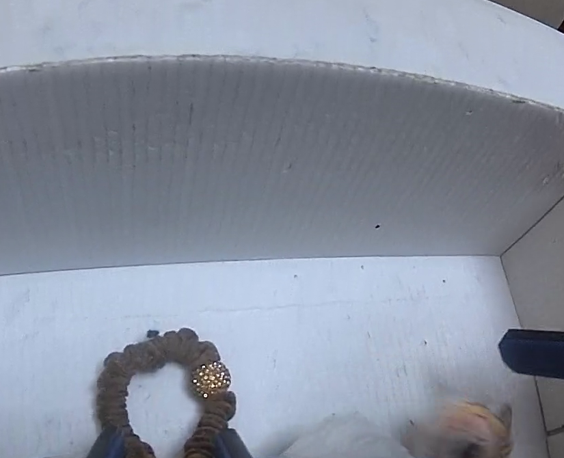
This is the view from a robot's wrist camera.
For pixel <49, 176> and pixel <163, 400>, which is farther from the camera?
=> pixel <163, 400>
how far away is pixel <354, 167> from pixel <495, 432>
[metres] Roughly is fine. Leave out the unit.
=> 0.11
Work out how far pixel <510, 171> is from the camera's viewpoint. [metres] Roughly is fine. Leave out the unit.
=> 0.20
Depth estimate for pixel <415, 429>, please. [metres] Roughly is fine. Leave out the unit.
=> 0.20
So how far away from us is pixel <495, 432> in this picture? [metres] Roughly is fine. Leave out the unit.
=> 0.18
What's the distance from my viewpoint to pixel <354, 167>? [metres] Roughly is fine. Leave out the unit.
=> 0.18
is pixel <180, 355> further away than 0.1 meters from cam
=> Yes.
How long would a straight line from pixel <163, 400> to pixel <49, 176> be? [metres] Roughly is fine. Leave out the unit.
=> 0.09
